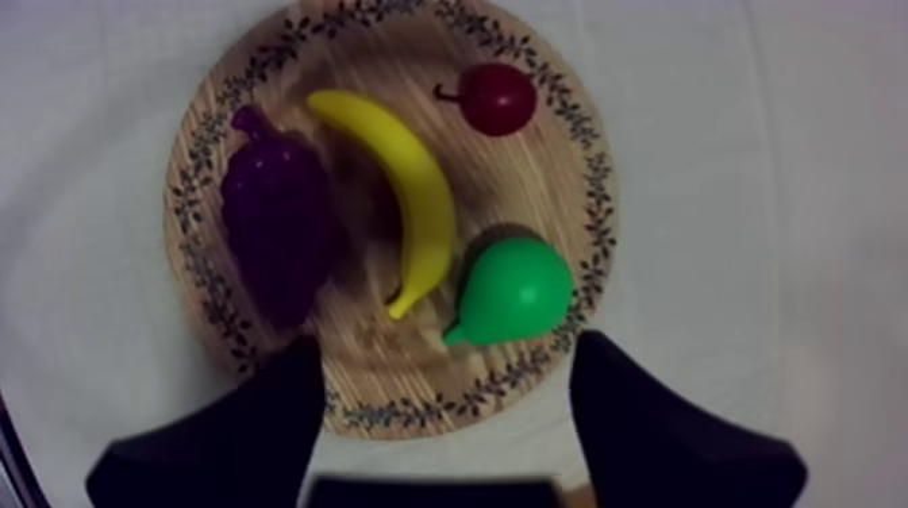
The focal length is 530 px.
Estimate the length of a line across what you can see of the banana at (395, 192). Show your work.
Physical span ≈ 12.6 cm
Edge pixels: (358, 94), (433, 288)
Span in pixels = √((433 − 358)² + (288 − 94)²) = 208 px
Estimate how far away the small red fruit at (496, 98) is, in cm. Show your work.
Physical span ≈ 4.9 cm
Edge pixels: (465, 73), (526, 122)
Span in pixels = √((526 − 465)² + (122 − 73)²) = 78 px
Depth = focal length × physical span ÷ span in pixels = 530 × 4.9 ÷ 78 = 33.3 cm
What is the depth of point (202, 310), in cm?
29.4
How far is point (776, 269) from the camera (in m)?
0.448
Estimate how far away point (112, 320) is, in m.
0.283
